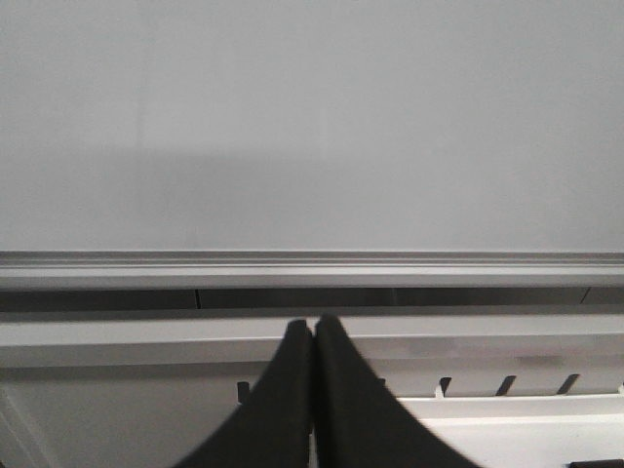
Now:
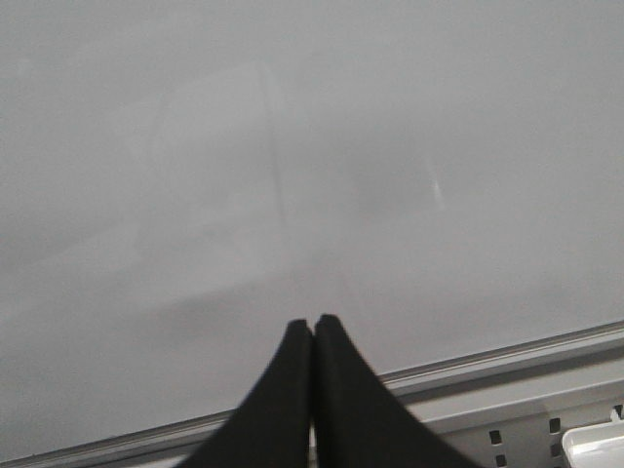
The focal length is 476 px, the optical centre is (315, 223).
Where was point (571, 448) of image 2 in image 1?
hidden
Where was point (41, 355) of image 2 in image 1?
out of view
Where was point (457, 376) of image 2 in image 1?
[297, 279]
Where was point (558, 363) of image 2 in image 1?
[403, 305]
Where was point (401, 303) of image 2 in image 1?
[258, 173]
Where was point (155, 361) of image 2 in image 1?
out of view
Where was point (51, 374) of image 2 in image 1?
out of view
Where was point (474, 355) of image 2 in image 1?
[323, 257]
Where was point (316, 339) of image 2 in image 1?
on the gripper
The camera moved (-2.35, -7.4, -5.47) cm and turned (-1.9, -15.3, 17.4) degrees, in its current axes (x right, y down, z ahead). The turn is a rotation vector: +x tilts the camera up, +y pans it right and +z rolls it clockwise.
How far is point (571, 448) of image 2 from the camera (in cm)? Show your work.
Same point in image 1: hidden, so can't triangulate
Estimated depth ~ 32.2 cm
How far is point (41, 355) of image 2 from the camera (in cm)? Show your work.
Same point in image 1: out of view, so can't triangulate
Estimated depth ~ 26.6 cm
